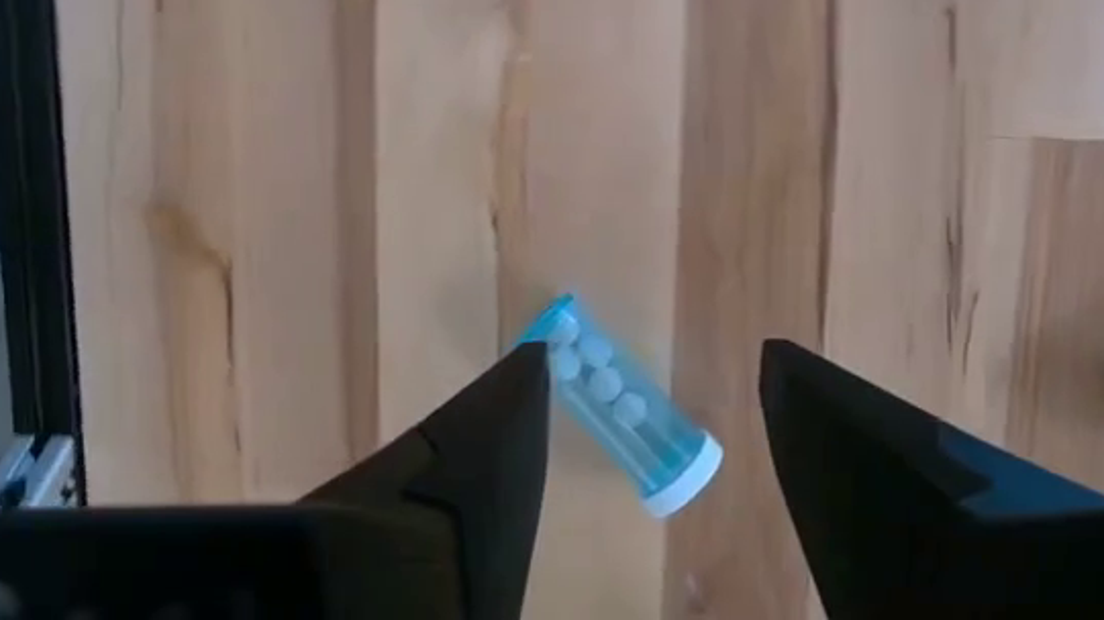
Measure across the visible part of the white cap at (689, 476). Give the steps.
True size ≈ 2.7 cm
Endpoints: (653, 516), (719, 444)
Size in pixels = √((719 - 653)² + (516 - 444)²) = 98 px
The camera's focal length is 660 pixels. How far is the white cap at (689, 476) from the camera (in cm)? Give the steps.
Depth = focal length × true size / size in pixels = 660 × 2.7 / 98 = 18.2 cm
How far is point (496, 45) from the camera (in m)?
0.190
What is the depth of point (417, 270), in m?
0.198
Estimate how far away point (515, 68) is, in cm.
19.0
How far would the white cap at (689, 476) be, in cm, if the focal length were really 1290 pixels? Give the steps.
Depth = focal length × true size / size in pixels = 1290 × 2.7 / 98 = 35.5 cm
